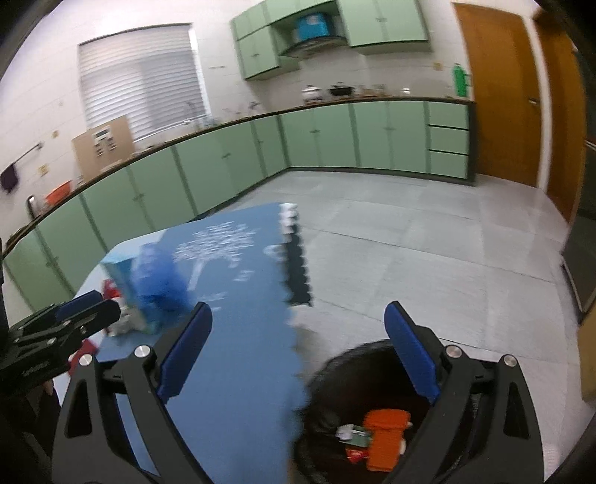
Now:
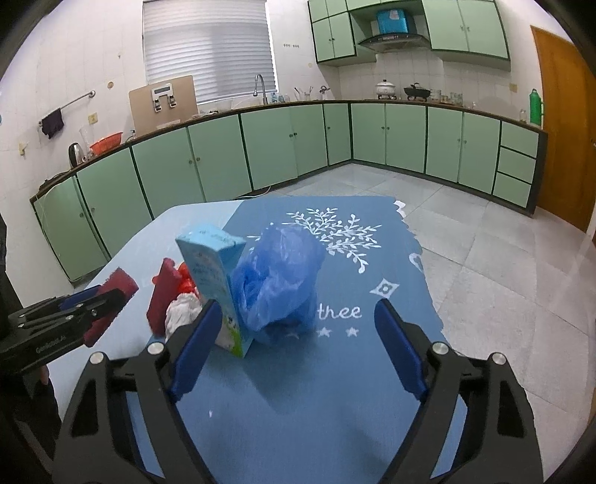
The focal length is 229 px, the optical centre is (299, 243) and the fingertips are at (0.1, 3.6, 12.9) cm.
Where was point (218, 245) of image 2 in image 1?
[117, 260]
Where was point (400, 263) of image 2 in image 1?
[260, 254]
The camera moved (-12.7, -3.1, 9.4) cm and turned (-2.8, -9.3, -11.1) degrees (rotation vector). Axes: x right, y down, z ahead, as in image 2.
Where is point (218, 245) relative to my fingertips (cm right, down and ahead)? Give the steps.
Same point in image 1: (117, 260)
Lens distortion: too large to triangulate
Depth ≈ 14.6 cm
Right of the camera ≈ -5.4 cm
Down from the camera ≈ 0.1 cm
Offset = (right, down, depth) − fingertips = (-5.4, 0.1, 14.6) − (0.1, 3.6, 12.9) = (-5.5, -3.5, 1.7) cm
Would closing now pinch that exact spot? no
